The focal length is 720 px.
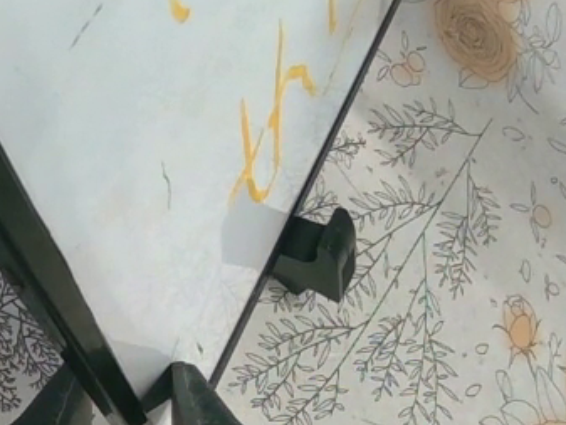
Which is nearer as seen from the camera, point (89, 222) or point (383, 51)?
point (89, 222)

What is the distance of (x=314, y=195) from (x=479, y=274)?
7.0 cm

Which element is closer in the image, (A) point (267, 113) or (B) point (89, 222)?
(B) point (89, 222)

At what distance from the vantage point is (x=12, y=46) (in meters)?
0.06

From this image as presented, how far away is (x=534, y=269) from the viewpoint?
28.5 centimetres

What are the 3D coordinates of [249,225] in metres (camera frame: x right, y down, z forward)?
(-0.008, 0.003, 0.161)

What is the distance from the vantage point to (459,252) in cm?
26.8

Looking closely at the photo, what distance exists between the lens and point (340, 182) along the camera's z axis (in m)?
0.25

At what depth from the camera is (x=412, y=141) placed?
0.893 ft

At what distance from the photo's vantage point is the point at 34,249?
77 millimetres

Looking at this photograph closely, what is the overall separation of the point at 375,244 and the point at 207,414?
0.15m

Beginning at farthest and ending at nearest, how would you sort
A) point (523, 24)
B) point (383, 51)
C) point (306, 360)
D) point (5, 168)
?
point (523, 24) > point (383, 51) > point (306, 360) > point (5, 168)

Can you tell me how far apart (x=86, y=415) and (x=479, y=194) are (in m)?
0.19

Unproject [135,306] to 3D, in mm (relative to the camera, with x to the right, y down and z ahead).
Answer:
(-23, 15, 111)

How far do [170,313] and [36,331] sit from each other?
0.223 feet

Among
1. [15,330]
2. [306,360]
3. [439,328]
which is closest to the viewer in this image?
[15,330]

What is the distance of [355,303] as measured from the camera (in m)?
0.24

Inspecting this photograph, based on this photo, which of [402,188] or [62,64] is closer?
[62,64]

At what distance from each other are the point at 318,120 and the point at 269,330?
0.06m

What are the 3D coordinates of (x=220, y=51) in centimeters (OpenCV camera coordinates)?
(-1.0, -2.4, 11.3)

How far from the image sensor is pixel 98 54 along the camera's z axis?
0.08 meters

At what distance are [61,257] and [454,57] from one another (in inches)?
9.48

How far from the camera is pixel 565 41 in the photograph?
0.34m
